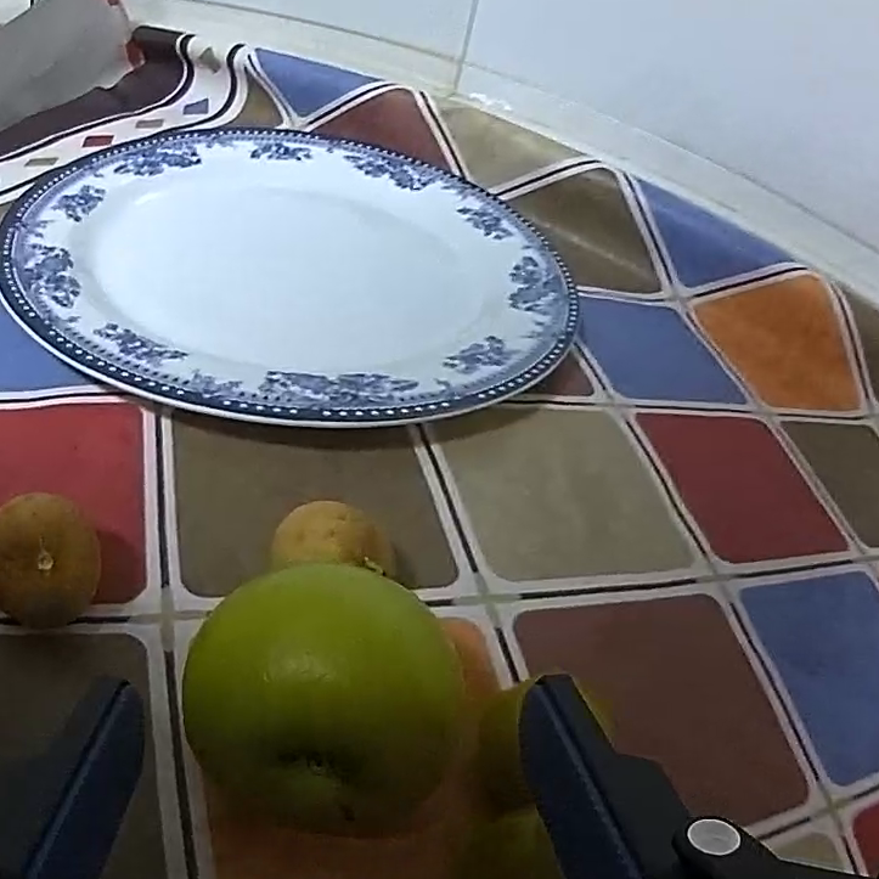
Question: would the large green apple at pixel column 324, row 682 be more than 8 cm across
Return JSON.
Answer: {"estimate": false}

